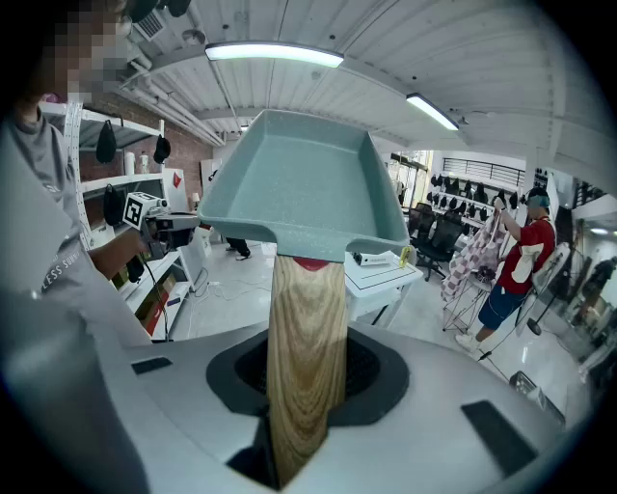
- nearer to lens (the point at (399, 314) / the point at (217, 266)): point at (399, 314)
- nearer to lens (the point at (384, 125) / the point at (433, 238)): point at (433, 238)
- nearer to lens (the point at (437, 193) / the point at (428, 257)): point at (428, 257)
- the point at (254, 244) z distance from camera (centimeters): 296
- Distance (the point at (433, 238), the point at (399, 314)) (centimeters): 173
